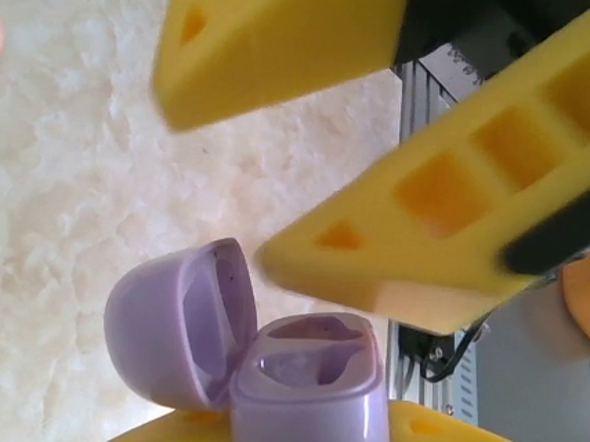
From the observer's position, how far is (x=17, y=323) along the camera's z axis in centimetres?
26.4

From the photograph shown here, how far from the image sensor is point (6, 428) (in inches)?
9.65

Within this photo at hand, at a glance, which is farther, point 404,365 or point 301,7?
point 404,365

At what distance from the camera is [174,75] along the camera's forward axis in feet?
0.31

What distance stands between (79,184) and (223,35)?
25.0 centimetres

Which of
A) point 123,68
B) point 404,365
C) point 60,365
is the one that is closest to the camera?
point 60,365

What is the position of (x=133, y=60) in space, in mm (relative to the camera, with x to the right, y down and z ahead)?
(-110, -110, 376)

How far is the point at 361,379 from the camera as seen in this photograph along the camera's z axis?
6.7 centimetres

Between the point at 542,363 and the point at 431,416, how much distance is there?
0.65 metres

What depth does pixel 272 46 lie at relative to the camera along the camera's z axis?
0.10m

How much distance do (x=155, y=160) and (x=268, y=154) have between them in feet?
0.35

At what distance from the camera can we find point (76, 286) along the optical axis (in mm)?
291

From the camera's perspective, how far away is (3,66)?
1.013 ft

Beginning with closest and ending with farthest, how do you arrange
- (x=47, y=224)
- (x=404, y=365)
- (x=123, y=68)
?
1. (x=47, y=224)
2. (x=123, y=68)
3. (x=404, y=365)

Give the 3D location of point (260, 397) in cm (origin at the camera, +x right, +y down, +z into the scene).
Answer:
(-0.4, 2.1, 6.4)

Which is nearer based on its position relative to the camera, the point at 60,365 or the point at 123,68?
the point at 60,365

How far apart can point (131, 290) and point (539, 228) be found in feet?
0.17

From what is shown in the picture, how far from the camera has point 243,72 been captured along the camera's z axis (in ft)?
0.34

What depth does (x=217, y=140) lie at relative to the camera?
405 mm

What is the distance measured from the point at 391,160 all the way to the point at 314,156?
405mm

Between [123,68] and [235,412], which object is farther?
[123,68]

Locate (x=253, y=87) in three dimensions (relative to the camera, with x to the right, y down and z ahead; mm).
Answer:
(-8, -26, 108)
